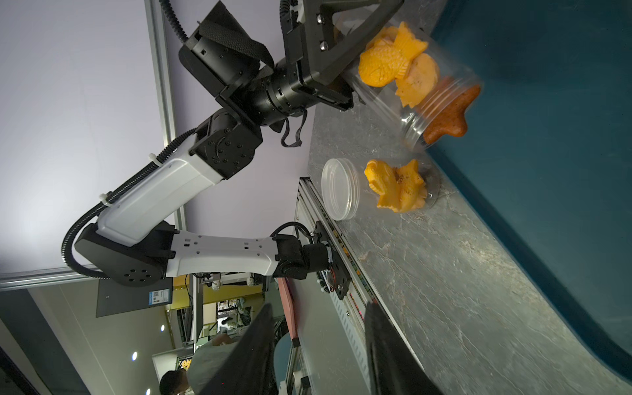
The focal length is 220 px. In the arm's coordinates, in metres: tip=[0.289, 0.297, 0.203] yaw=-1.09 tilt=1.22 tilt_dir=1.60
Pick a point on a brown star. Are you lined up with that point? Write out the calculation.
Brown star: pixel (448, 117)
Spot straight below the gripper: (554, 262)
Gap right in the picture ~ -0.026 m
Gap up in the picture ~ 0.098 m
Picture right, in the arm's axes = (cos(yaw), sin(yaw)) = (cos(-1.09), sin(-1.09)) = (0.462, -0.887)
Picture up, in the arm's axes = (-sin(yaw), cos(yaw)) = (0.887, 0.462)
Move = gap right * picture right + gap up * picture up = -0.026 * (0.462, -0.887) + 0.098 * (0.887, 0.462) = (0.075, 0.068) m
Target = tip + move = (0.289, 0.297) + (0.075, 0.068) = (0.364, 0.365) m
Distance to move = sqrt(0.075**2 + 0.068**2) = 0.101 m
Lined up (within 0.02 m)? 0.101 >= 0.02, so no
